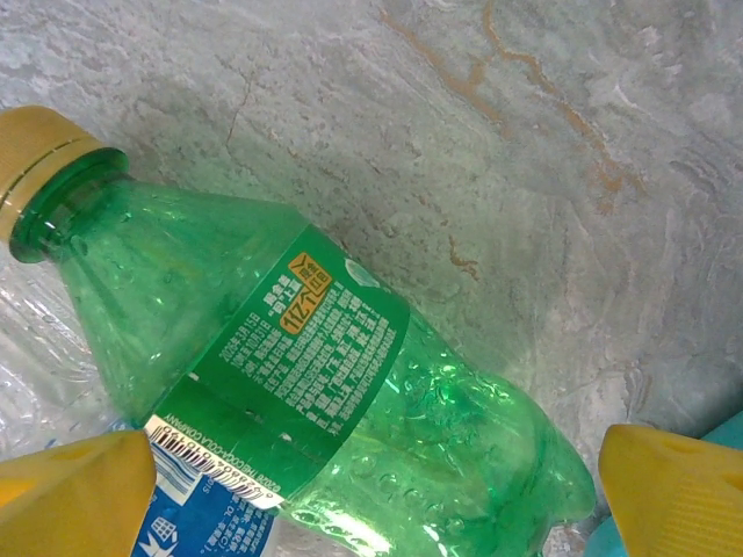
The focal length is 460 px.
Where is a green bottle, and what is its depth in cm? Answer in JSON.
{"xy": [261, 356], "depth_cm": 8.4}
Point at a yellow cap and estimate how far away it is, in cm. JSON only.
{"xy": [40, 142], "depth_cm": 8.9}
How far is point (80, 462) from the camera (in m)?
0.075
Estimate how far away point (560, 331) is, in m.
0.144
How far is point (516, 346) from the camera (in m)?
0.146
